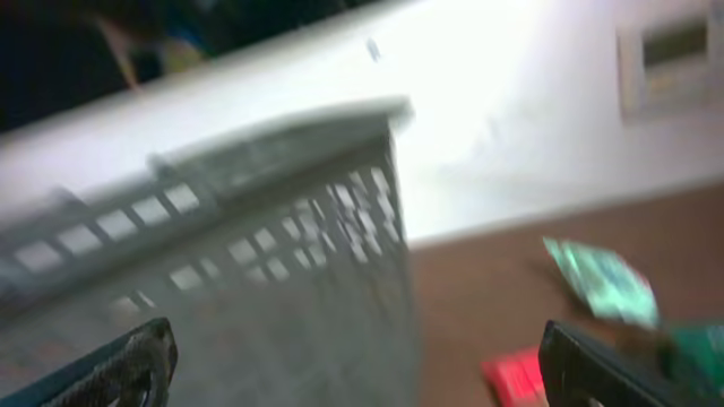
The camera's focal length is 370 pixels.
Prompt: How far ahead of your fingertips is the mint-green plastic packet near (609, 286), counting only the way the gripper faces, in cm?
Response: Looks like 22.9 centimeters.

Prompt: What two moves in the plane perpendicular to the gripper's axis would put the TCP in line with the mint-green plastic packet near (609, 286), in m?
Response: It's 0.251 meters right and 0.159 meters down.

